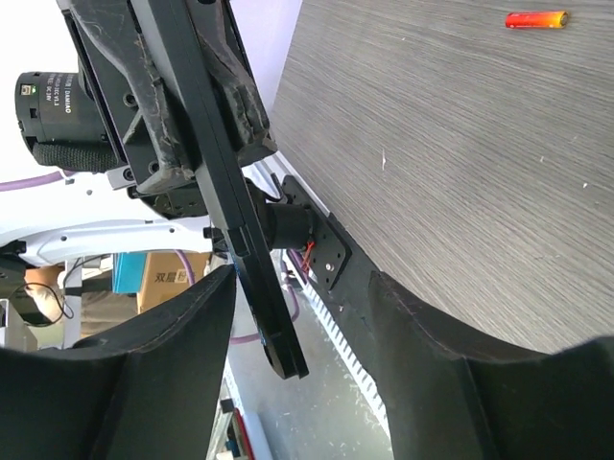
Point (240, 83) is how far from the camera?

9.7 centimeters

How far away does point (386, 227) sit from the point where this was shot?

40.3 centimeters

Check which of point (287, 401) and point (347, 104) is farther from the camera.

point (287, 401)

